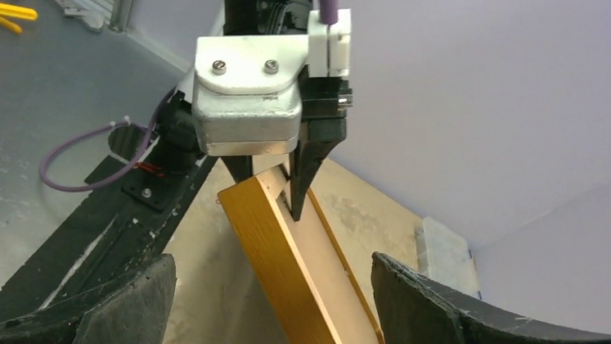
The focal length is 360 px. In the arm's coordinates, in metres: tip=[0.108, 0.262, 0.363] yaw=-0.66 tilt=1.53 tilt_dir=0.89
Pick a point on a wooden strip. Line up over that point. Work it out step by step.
Wooden strip: pixel (318, 305)
Spot straight below the gripper: (261, 274)
Error right in the picture: about 0.027 m
Error up in the picture: about -0.009 m
Picture right, in the arm's axes = (cos(yaw), sin(yaw)) = (cos(-0.66), sin(-0.66)) = (0.790, -0.613)
Picture up, in the arm's axes = (-sin(yaw), cos(yaw)) = (0.613, 0.790)
Move = error right * picture right + error up * picture up = 0.027 * (0.790, -0.613) + (-0.009) * (0.613, 0.790) = (0.016, -0.024) m
Target = tip + move = (0.108, 0.262) + (0.016, -0.024) = (0.124, 0.238) m
Distance to move = sqrt(0.016^2 + (-0.024)^2) = 0.029 m
Lined up before the move (within 0.02 m)? 0.029 >= 0.02, so no
